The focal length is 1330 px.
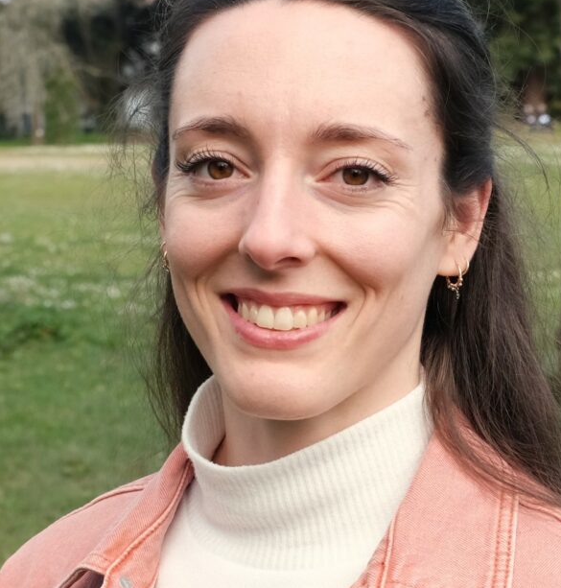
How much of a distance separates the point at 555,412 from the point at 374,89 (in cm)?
59

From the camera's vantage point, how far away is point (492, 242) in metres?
2.05

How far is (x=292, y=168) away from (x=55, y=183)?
28.7 meters

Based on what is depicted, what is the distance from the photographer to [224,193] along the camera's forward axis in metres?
1.72

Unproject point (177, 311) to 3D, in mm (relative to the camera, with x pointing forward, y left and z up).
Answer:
(2219, 170, -28)

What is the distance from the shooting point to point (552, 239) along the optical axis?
2501 mm

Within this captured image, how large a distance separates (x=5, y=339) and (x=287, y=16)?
31.6ft

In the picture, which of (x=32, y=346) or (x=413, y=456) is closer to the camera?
(x=413, y=456)

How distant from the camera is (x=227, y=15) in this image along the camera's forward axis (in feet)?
5.84

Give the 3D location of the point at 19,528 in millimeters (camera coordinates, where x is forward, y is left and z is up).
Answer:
(6581, 1272, -1140)

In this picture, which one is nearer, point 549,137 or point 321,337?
point 321,337

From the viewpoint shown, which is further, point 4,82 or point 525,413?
point 4,82

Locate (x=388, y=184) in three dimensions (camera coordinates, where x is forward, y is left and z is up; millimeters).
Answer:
(1711, -140, 141)

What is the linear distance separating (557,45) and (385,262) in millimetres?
32711

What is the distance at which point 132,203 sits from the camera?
2.73 meters

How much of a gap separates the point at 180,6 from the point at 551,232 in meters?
0.88

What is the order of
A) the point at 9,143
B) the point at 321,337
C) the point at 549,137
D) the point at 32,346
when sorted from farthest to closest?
the point at 9,143 → the point at 32,346 → the point at 549,137 → the point at 321,337

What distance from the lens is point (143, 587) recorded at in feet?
5.82

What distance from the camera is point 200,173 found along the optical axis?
1750mm

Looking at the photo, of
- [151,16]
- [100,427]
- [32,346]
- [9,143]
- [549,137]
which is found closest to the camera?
[151,16]

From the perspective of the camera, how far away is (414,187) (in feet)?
5.73

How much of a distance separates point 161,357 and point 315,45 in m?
0.81

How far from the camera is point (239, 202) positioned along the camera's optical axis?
5.57 feet
